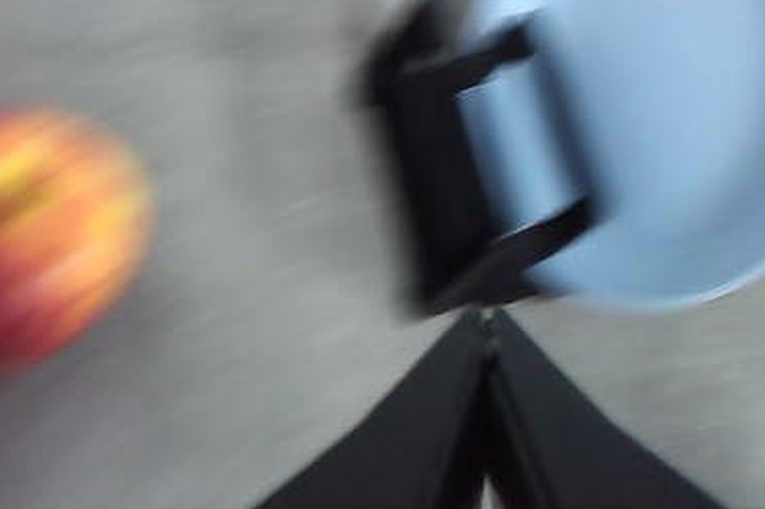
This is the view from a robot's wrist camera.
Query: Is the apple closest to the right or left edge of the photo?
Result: left
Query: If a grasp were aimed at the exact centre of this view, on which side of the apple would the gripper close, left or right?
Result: right
